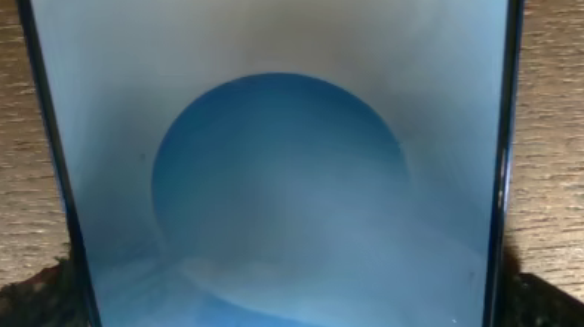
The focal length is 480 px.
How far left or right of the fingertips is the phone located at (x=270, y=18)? left by 4 millimetres
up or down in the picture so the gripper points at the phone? up
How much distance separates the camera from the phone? roughly 73 millimetres
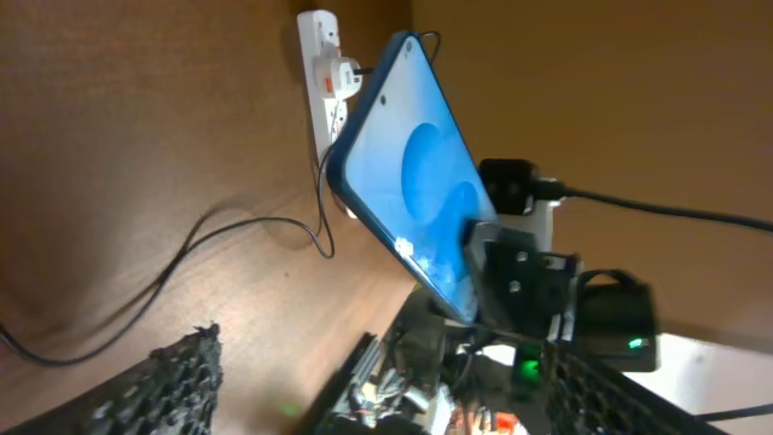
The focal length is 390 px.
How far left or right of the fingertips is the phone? right by 7 millimetres
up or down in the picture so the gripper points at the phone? up
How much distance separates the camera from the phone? roughly 153 millimetres
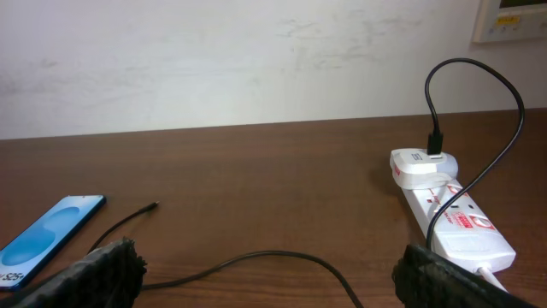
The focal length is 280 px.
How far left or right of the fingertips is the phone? left by 298 millimetres
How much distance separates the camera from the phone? roughly 351 millimetres
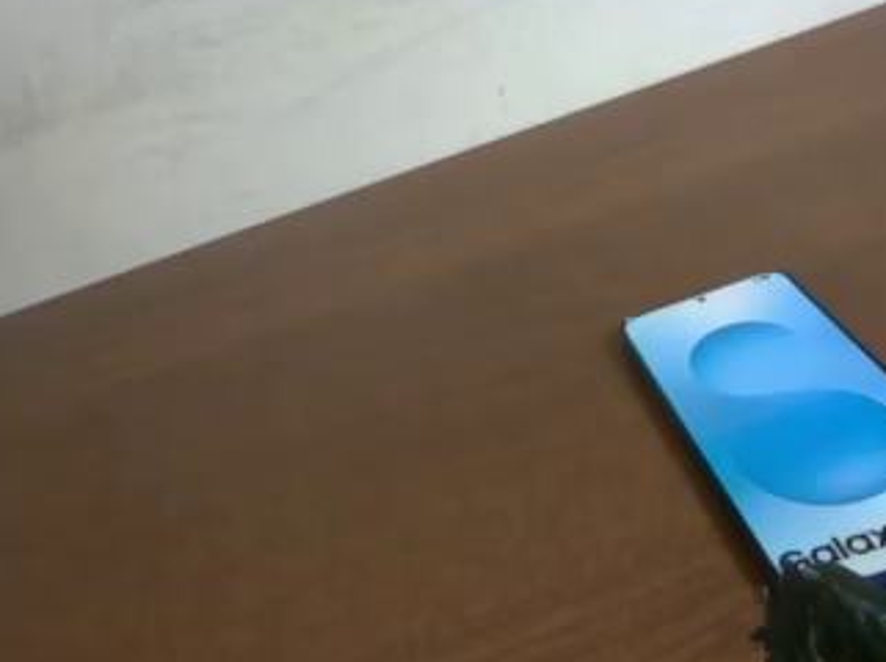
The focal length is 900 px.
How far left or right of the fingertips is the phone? right by 155 millimetres
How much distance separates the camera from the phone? roughly 287 millimetres
